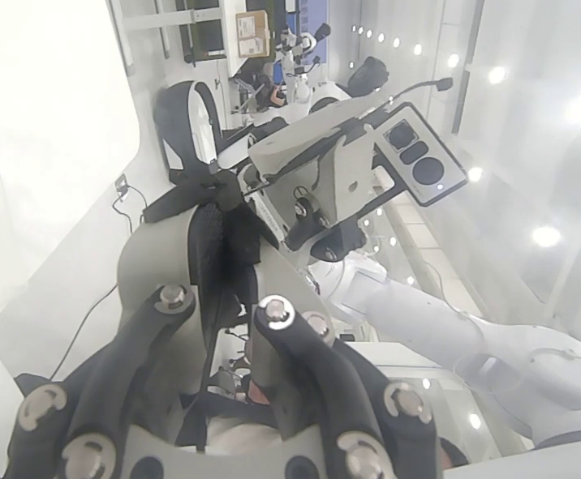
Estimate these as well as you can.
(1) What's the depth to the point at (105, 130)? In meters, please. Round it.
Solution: ~0.44m
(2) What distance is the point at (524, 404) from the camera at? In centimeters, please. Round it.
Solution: ~52cm
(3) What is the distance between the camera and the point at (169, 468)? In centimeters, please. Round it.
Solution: ~6cm
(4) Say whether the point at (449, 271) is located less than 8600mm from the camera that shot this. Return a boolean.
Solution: True
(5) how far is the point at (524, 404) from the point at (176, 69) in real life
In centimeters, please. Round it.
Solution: ~273cm
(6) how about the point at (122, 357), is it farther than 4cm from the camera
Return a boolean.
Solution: True
